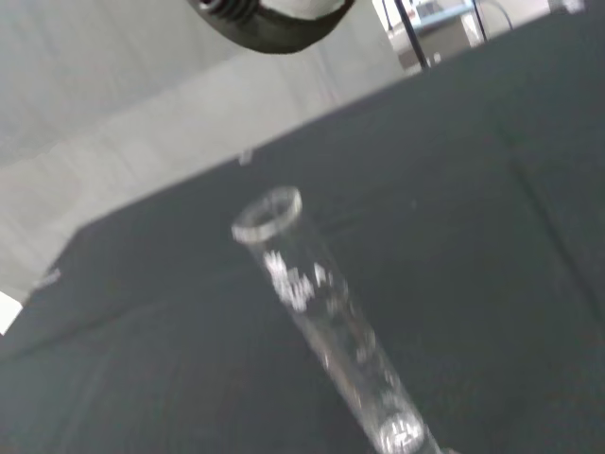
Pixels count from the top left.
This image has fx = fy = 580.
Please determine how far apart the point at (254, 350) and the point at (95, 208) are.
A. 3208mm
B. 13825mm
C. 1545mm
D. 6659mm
C. 1545mm
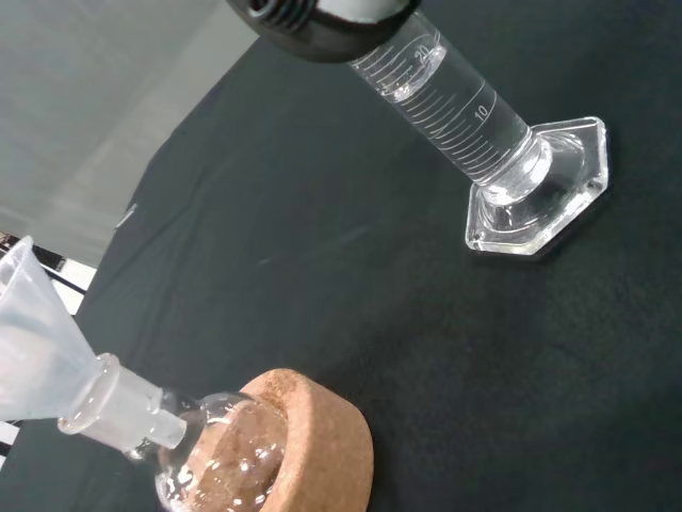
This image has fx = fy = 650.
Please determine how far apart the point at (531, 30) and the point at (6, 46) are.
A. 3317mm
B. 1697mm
B. 1697mm
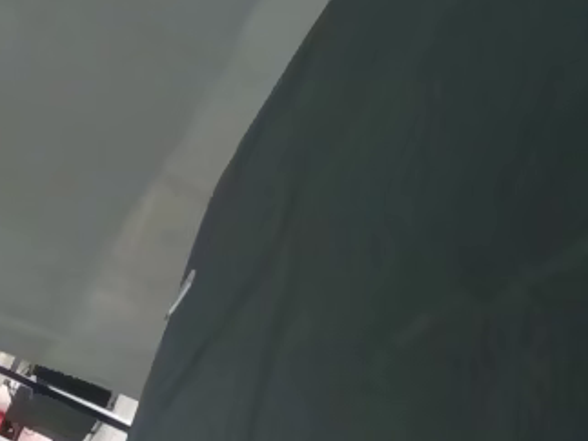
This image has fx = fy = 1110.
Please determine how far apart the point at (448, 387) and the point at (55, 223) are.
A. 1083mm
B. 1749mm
B. 1749mm
